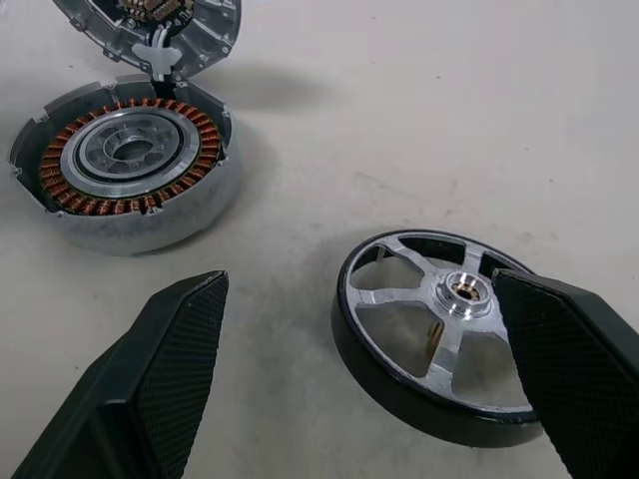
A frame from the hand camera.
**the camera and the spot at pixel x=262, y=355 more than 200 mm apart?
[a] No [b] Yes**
[a]

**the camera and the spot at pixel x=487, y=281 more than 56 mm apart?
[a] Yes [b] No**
[a]

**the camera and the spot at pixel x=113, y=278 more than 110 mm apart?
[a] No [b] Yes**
[b]

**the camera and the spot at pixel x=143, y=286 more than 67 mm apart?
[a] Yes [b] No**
[a]

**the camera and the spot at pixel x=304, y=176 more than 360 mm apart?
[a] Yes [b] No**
[b]

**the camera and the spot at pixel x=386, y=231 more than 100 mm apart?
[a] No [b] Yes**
[b]

